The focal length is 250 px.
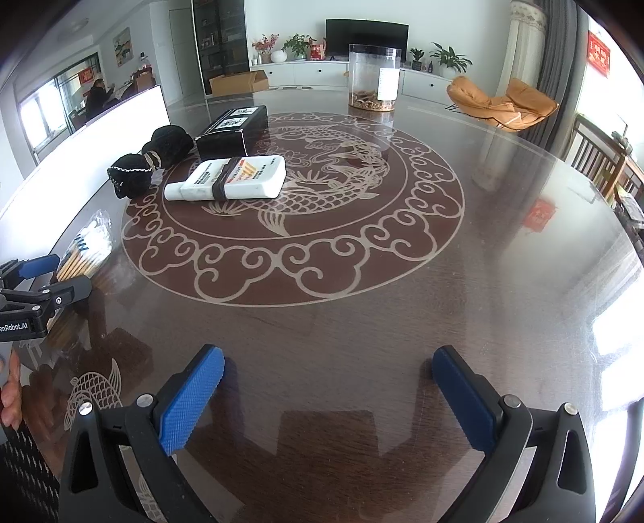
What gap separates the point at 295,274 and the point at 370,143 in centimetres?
19.9

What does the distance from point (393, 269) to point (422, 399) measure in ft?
0.257

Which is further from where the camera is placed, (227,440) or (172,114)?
(172,114)

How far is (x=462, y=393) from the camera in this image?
0.259ft

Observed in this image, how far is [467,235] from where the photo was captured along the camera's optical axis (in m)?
0.168

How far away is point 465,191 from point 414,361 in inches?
7.02

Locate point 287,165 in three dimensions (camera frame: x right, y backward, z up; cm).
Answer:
(-3.7, -22.4, 11.0)

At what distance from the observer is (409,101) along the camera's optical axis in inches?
15.92

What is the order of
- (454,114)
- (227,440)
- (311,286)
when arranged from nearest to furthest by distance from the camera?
(227,440) → (311,286) → (454,114)

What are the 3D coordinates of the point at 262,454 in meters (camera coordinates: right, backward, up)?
(-0.029, -0.090, -0.080)

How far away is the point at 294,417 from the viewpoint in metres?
0.101

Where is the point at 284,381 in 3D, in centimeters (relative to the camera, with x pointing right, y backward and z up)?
(-2.0, -11.1, -4.9)

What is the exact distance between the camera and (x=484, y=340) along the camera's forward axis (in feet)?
0.393

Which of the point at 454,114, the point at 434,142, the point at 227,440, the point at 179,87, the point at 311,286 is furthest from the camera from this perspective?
the point at 179,87

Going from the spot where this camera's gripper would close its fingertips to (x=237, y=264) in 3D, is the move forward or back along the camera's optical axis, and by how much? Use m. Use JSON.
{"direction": "forward", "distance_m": 0.023}

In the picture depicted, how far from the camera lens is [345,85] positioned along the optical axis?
2.079 meters

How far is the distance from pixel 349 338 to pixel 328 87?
9.578 feet

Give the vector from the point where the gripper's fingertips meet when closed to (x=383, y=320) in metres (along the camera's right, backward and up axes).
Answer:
(0.030, 0.000, 0.014)

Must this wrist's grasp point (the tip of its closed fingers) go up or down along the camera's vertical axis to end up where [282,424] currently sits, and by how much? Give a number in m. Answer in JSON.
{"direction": "down", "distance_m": 0.030}

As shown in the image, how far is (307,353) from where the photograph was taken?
0.119m

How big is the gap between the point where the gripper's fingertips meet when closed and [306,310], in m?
0.023

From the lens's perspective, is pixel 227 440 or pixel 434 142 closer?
pixel 227 440

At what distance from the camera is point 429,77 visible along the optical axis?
175.1 centimetres

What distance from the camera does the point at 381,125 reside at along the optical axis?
297 millimetres

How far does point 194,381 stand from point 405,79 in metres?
2.857

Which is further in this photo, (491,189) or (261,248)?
(491,189)
